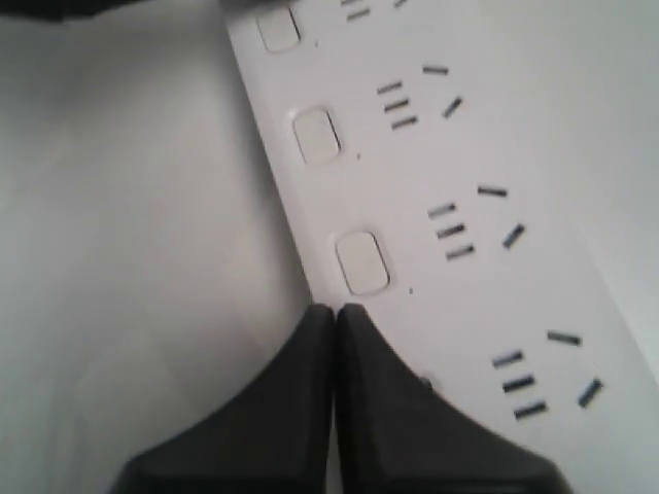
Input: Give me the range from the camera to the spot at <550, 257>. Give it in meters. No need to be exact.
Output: 0.13 meters
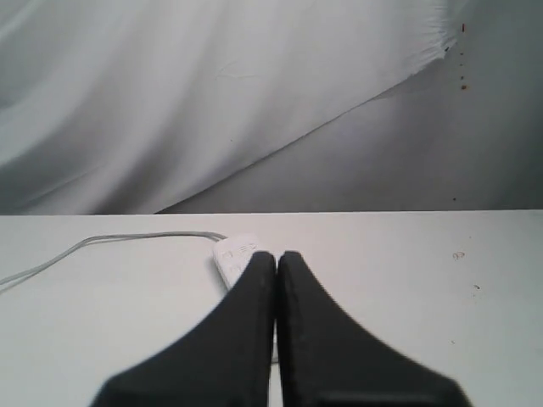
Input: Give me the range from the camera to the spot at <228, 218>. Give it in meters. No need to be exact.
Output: 0.79 meters
